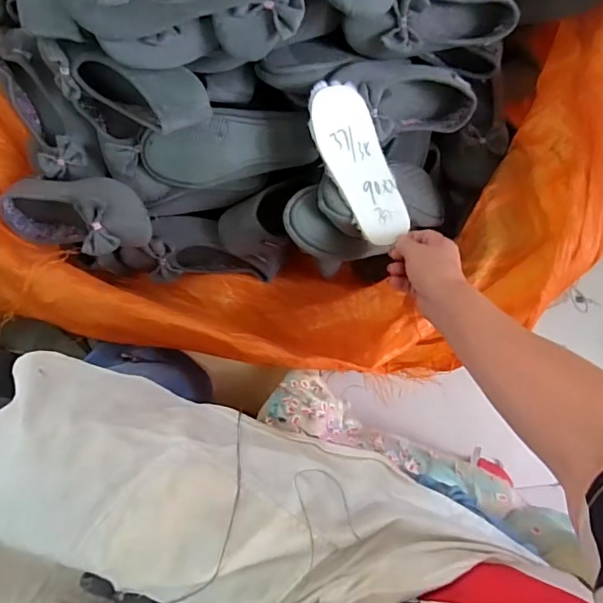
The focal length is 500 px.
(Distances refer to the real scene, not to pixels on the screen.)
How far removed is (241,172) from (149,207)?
139 mm

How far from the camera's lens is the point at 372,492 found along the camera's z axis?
1.369 feet

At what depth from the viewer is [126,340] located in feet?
2.034

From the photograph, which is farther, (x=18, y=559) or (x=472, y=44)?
(x=472, y=44)

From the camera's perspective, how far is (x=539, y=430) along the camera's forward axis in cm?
40.2

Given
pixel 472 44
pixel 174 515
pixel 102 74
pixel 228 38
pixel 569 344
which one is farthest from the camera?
pixel 569 344

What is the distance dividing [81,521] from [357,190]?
1.439 ft

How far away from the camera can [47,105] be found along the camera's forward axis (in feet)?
2.159

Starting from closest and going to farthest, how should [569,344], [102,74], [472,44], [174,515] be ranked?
[174,515]
[102,74]
[472,44]
[569,344]

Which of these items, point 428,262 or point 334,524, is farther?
point 428,262

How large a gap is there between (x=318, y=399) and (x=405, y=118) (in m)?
0.403

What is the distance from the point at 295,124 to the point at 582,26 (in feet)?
1.520

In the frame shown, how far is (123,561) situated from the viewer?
36.8 centimetres

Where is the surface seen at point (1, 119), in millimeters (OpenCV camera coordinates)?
(-455, -277, 724)

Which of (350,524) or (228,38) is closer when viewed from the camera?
(350,524)

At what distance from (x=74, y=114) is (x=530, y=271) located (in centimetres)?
68.8

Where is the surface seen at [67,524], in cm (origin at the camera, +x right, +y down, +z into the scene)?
(-17.3, 16.4, 36.6)

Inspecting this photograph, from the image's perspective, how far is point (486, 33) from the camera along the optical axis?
2.167 ft

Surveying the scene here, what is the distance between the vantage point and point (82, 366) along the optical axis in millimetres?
475

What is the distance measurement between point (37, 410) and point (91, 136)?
41.5 centimetres

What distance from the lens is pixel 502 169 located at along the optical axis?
676 mm

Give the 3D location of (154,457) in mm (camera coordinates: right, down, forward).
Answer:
(-115, 121, 388)

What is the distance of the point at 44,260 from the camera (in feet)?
1.987
